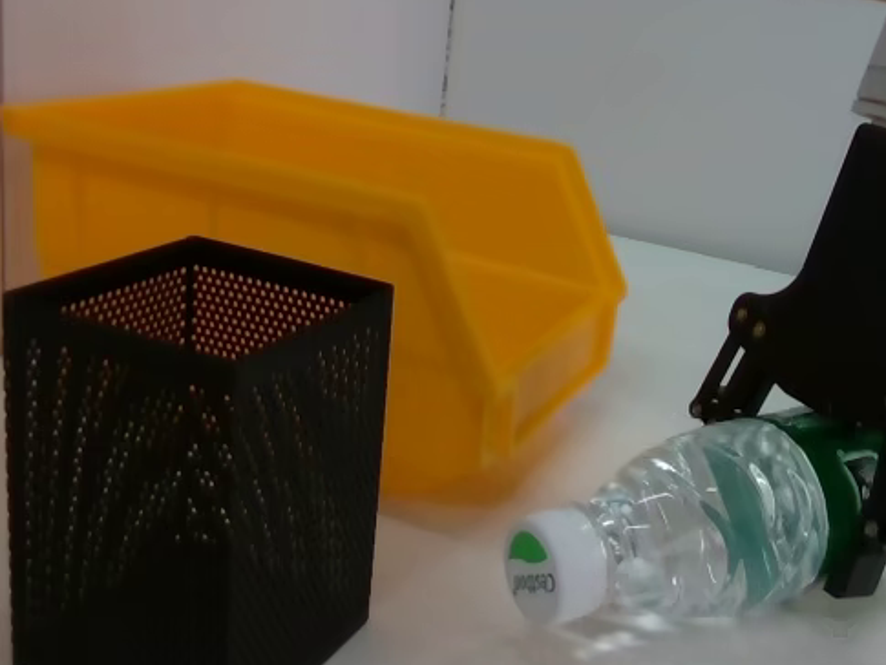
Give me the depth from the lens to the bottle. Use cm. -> 35.1
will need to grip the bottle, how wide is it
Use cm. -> 5.7
